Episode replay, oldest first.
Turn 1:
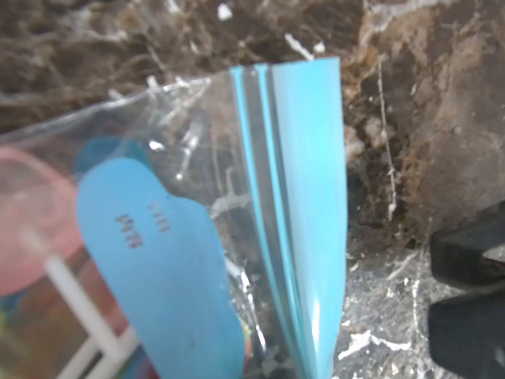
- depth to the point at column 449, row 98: 4.2 inches.
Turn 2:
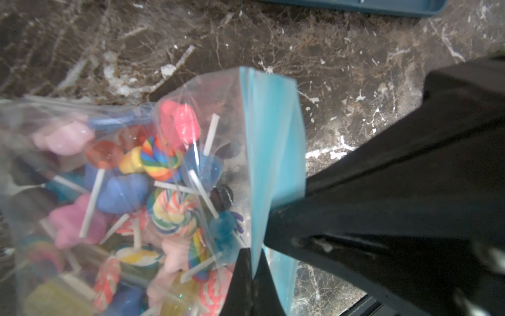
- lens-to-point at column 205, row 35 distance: 4.9 inches.
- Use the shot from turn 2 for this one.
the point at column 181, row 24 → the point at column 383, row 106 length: 8.1 inches.
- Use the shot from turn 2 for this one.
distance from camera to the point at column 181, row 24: 4.6 inches.
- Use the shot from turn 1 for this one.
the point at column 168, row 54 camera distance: 3.3 inches.
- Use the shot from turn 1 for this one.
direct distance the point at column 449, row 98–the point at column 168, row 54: 3.5 inches.
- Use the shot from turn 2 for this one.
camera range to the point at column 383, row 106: 7.4 inches.
